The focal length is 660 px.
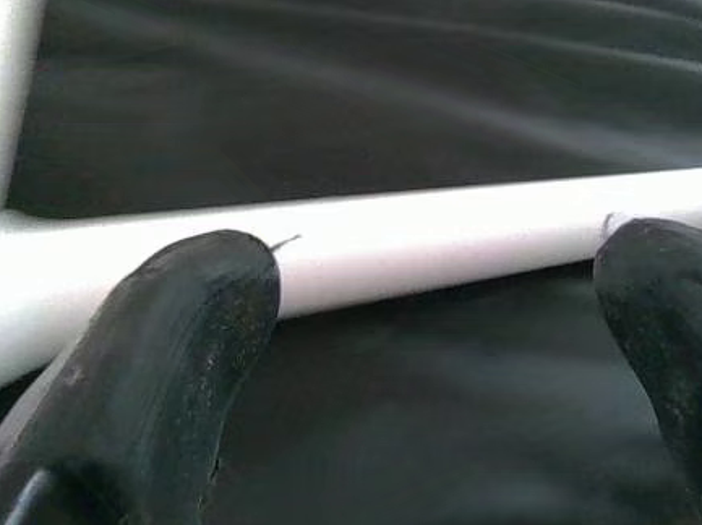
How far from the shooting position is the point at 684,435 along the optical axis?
0.076 metres

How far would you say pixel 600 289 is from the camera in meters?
0.101

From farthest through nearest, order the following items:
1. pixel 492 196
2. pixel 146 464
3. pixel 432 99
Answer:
pixel 432 99, pixel 492 196, pixel 146 464

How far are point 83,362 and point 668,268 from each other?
66 millimetres

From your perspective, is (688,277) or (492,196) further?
(492,196)

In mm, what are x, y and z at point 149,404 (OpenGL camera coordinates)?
(-19, -13, -63)

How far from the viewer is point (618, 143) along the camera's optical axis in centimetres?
35.7

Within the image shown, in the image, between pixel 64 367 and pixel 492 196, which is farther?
pixel 492 196

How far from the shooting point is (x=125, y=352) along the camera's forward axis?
0.065 m

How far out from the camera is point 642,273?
84 mm

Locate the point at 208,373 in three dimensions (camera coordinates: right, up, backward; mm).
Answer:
(-16, -12, -75)

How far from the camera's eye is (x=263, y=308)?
0.304 ft

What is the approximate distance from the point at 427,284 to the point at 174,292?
14.8cm

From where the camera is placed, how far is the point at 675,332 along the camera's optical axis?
0.248 ft

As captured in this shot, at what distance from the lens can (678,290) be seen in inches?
2.95

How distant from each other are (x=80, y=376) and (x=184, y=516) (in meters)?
0.020

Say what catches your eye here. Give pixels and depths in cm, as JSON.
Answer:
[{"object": "leg", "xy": [505, 234], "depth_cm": 21.9}]
